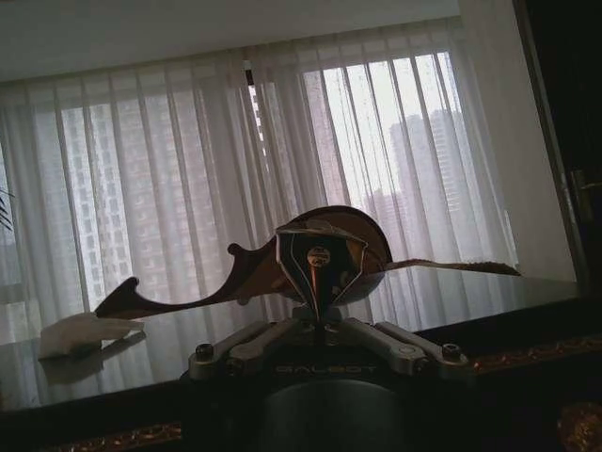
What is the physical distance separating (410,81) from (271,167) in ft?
3.962

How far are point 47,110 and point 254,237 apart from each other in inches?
65.45

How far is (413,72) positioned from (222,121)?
143.6 centimetres

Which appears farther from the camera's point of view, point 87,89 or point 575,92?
point 87,89

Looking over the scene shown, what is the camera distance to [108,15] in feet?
6.143

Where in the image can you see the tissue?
[79, 330]

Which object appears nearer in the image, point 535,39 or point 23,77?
point 535,39

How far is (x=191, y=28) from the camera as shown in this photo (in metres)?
2.116

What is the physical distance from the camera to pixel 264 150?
8.470 feet

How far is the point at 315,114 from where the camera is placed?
8.645 feet

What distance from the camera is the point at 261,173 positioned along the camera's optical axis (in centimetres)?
255.6

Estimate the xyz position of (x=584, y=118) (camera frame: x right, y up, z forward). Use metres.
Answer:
(1.288, 0.486, 1.625)

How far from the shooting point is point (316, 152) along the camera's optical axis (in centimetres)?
260.9

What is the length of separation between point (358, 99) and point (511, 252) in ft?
5.111

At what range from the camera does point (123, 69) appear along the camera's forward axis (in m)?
2.552

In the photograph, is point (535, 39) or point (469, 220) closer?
point (535, 39)

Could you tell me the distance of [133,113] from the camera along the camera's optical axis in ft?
8.304

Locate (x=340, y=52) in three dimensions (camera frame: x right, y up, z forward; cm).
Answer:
(33.0, 128.3, 268.7)

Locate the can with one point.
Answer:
[320,255]
